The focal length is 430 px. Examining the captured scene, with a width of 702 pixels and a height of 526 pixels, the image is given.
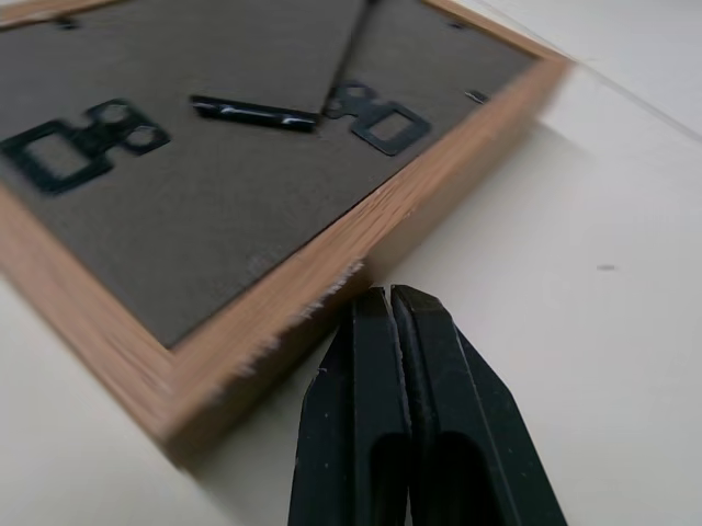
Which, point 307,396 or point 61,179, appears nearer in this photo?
point 307,396

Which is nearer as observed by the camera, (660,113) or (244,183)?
(244,183)

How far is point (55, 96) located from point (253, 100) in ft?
0.16

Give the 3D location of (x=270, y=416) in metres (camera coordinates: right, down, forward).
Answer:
(-0.015, 0.031, 0.087)

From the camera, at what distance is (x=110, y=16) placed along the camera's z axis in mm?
133

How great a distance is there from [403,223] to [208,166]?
4.5cm

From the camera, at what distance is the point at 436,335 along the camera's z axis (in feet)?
0.23

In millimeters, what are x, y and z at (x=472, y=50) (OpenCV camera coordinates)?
(44, -74, 150)

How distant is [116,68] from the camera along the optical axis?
116mm

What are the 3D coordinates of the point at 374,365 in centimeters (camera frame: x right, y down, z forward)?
(0.4, 1.6, 6.6)

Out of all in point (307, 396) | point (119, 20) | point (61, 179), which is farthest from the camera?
point (119, 20)

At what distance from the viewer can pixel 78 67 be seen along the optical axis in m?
0.12

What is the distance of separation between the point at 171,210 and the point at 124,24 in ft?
0.27

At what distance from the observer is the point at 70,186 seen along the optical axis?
0.09m

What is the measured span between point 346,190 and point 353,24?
0.269 ft

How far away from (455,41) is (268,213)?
4.23 inches

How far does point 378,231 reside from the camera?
90mm

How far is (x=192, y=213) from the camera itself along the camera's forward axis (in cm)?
8.8

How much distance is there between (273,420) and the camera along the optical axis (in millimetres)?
86

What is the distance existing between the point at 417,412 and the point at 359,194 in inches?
2.02

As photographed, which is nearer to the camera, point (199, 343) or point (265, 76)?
point (199, 343)

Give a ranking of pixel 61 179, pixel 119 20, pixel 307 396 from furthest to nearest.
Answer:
1. pixel 119 20
2. pixel 61 179
3. pixel 307 396

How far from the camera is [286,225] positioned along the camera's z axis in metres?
0.09
